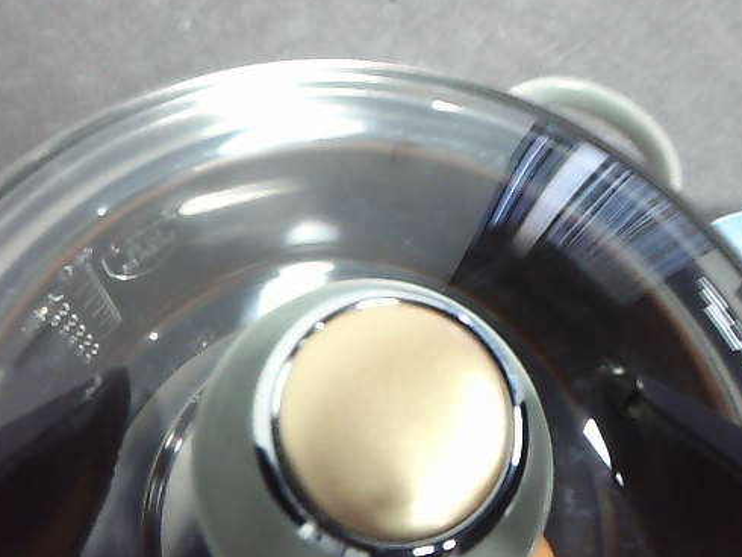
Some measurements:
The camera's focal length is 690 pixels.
Distance from the fingertips to the lid seen at <240, 189>: 97 mm.
